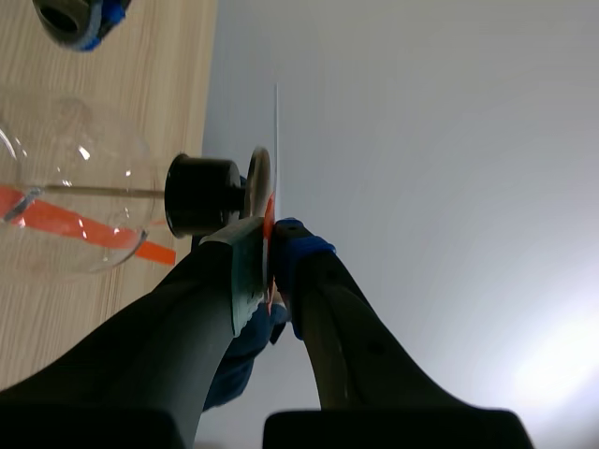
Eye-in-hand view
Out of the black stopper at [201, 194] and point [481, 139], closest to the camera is the black stopper at [201, 194].
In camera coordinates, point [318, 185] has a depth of 40.2 inches.
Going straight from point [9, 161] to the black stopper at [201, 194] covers 5.7 inches.
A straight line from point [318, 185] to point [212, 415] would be 51.7 inches long.
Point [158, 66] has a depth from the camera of 16.1 inches.
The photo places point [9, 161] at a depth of 8.4 inches.
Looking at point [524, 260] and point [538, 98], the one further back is point [524, 260].
